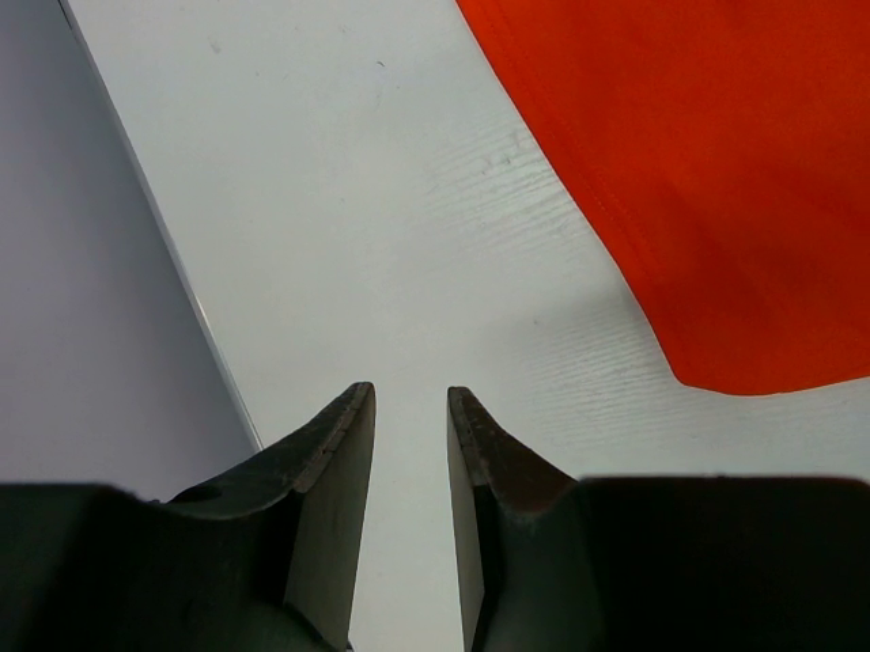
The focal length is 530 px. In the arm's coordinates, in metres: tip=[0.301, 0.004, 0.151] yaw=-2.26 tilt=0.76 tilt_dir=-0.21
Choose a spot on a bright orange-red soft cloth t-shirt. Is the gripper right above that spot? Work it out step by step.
Bright orange-red soft cloth t-shirt: at (702, 125)
Where the gripper would land: (529, 312)
Offset right in the image: about 0.071 m
Offset up in the image: about 0.084 m
Image right, in the arm's axes = (cos(yaw), sin(yaw)) = (cos(-2.26), sin(-2.26)) = (-0.636, -0.772)
Image up, in the arm's axes = (-sin(yaw), cos(yaw)) = (0.772, -0.636)
Move = offset right * image right + offset up * image up = 0.071 * (-0.636, -0.772) + 0.084 * (0.772, -0.636) = (0.020, -0.108) m
New position = tip + move = (0.301, 0.004) + (0.020, -0.108) = (0.321, -0.104) m
Length of the move = sqrt(0.020^2 + (-0.108)^2) = 0.110 m
Lined up (within 0.02 m)? 0.110 >= 0.02, so no
